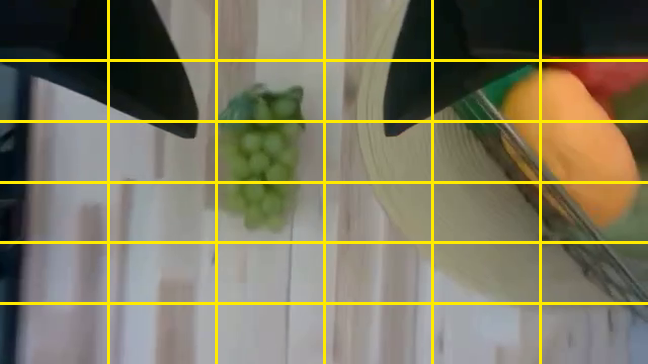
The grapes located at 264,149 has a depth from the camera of 12.3 inches.
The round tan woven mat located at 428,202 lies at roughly 12.7 inches from the camera.
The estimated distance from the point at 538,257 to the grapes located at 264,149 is 11.2 inches.
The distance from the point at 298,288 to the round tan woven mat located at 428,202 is 6.1 inches.
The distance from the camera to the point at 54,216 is 13.6 inches.
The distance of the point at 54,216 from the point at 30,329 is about 4.8 inches.
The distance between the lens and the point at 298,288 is 12.9 inches.
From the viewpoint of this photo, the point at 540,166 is 8.1 inches away.
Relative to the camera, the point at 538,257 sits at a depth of 12.4 inches.
